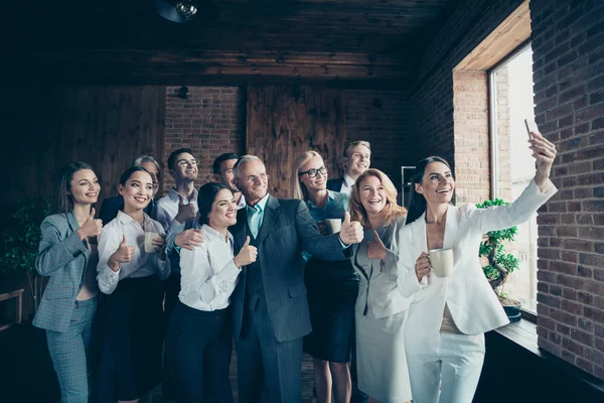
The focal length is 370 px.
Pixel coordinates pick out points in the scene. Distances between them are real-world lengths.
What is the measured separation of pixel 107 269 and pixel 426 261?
1589mm

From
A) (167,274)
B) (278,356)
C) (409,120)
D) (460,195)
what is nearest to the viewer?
(278,356)

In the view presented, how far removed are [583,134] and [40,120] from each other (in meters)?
6.15

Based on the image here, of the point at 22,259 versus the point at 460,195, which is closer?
the point at 460,195

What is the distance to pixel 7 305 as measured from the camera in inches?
195

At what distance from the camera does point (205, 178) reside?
523 centimetres

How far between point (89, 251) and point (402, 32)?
398cm

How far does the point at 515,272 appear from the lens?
3002 mm

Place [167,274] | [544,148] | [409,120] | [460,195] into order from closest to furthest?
[544,148]
[167,274]
[460,195]
[409,120]

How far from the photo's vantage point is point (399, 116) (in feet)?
17.2

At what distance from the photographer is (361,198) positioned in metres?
2.01

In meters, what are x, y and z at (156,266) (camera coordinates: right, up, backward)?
(-0.85, -0.38, -2.13)

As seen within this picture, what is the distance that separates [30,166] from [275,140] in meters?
3.45

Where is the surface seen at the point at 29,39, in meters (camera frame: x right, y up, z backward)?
(-3.37, 2.00, -4.52)

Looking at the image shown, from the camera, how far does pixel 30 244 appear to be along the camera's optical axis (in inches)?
174

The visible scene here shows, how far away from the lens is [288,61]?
16.1 ft

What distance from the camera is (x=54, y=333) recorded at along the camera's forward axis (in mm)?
1891

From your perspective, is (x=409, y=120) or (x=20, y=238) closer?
(x=20, y=238)

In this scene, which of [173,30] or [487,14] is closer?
[487,14]

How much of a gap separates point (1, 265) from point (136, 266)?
3620 mm

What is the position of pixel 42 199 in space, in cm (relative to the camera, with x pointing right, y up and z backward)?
(-343, 2, -483)

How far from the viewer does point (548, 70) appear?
226 cm

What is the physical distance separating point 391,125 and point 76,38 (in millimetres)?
4250
